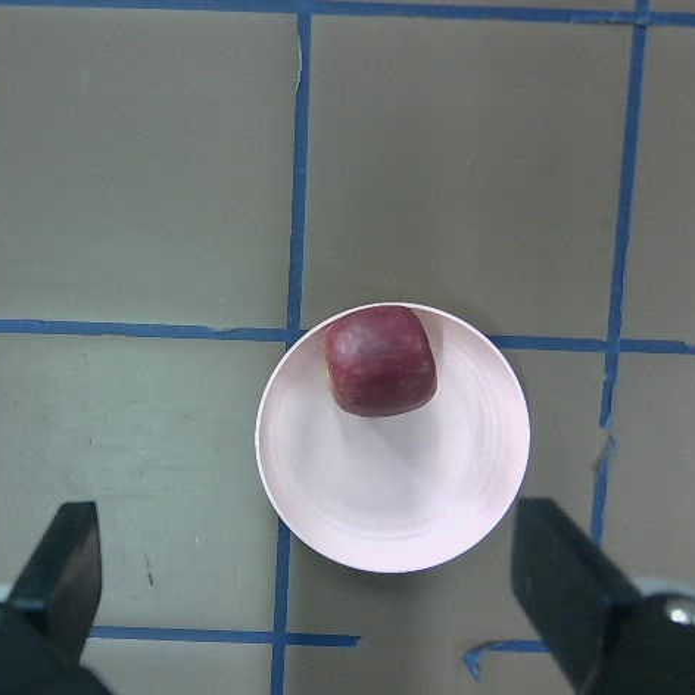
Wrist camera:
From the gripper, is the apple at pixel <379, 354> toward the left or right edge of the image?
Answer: Right
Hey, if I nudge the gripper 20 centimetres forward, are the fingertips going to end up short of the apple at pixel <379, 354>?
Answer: Yes
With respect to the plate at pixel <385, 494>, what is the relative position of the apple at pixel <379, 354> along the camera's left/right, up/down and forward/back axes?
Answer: 1.8 centimetres to the left, then 10.7 centimetres up, then 7.7 centimetres back
